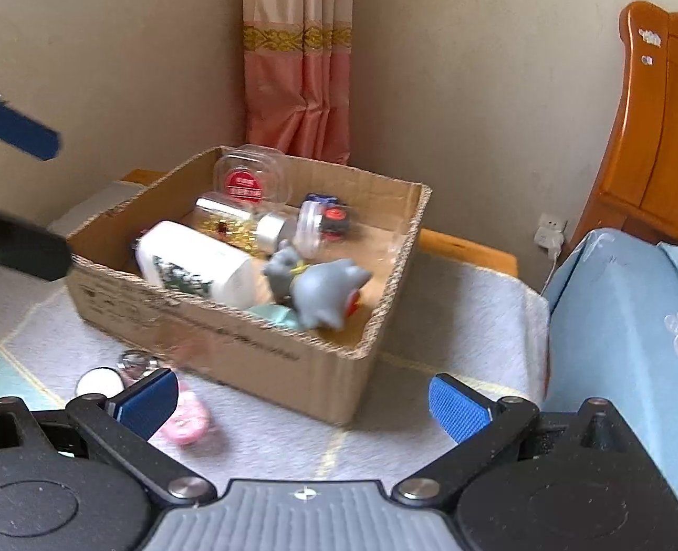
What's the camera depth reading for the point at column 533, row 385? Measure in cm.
Roughly 30.2cm

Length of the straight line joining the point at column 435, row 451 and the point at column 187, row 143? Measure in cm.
Roughly 73.4cm

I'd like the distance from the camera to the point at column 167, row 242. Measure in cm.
Roughly 26.2cm

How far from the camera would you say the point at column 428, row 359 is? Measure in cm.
Roughly 30.6cm

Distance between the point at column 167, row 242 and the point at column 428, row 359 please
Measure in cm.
Roughly 22.0cm

